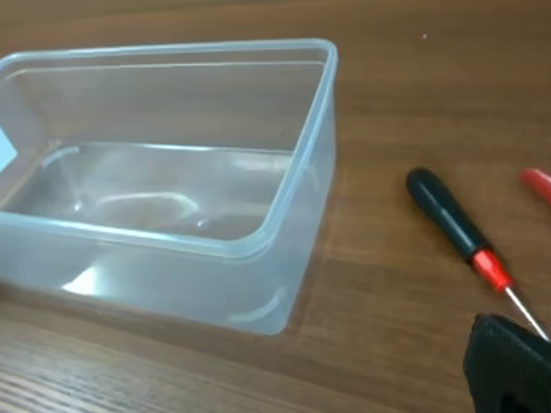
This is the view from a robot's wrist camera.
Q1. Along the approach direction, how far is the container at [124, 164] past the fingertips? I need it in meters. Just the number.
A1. 0.349

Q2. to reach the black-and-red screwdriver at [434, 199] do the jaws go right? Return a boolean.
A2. true

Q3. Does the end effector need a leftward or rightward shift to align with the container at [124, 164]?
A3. left

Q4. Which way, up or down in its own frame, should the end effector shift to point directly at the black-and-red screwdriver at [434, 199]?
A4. down

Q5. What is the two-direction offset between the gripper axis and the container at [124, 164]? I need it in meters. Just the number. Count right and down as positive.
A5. -0.087, 0.136

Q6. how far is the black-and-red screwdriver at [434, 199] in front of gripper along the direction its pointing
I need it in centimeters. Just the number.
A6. 21.5

